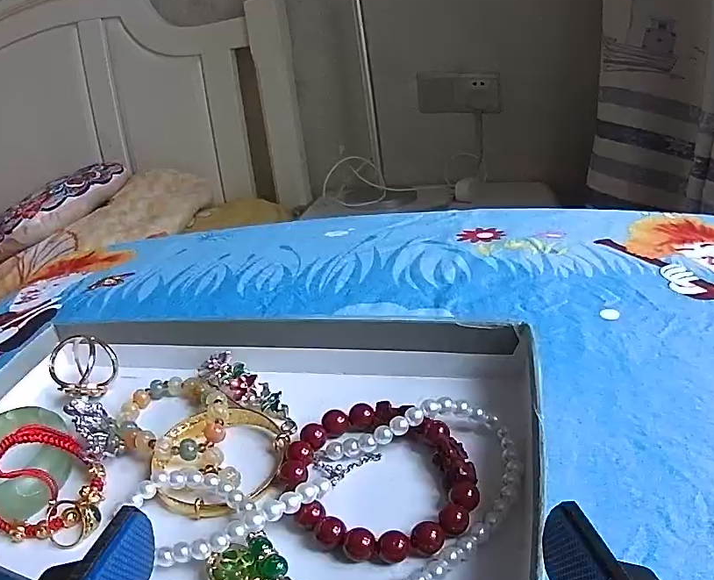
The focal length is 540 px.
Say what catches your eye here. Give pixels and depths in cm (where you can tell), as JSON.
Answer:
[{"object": "shallow grey tray", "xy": [528, 493]}, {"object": "gold double ring", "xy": [83, 361]}, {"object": "dark red bead bracelet", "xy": [390, 484]}, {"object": "pearl necklace", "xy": [434, 563]}, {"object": "green pendant", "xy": [250, 568], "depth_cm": 16.1}, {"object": "gold bangle", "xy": [198, 509]}]

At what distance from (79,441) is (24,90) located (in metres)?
1.382

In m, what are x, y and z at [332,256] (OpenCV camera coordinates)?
(-0.019, -0.027, 0.438)

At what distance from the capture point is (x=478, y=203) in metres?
1.011

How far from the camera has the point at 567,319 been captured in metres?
0.306

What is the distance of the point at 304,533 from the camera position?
0.603 feet

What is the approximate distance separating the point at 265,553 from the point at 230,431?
0.089 metres

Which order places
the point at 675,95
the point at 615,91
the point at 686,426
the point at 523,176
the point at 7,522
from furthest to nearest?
the point at 523,176, the point at 615,91, the point at 675,95, the point at 686,426, the point at 7,522

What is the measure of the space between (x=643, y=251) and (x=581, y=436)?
237 millimetres

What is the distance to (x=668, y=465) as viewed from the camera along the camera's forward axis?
0.190 m

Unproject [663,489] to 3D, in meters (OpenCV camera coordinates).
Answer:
(0.123, 0.075, 0.180)

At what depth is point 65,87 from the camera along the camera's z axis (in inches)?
46.42

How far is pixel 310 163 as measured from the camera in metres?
1.211

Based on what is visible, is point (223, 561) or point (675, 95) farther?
point (675, 95)

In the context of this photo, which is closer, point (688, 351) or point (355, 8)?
point (688, 351)

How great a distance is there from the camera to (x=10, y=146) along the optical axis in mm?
1269

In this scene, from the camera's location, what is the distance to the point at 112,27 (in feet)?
3.616

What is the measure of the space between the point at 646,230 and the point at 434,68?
2.574ft
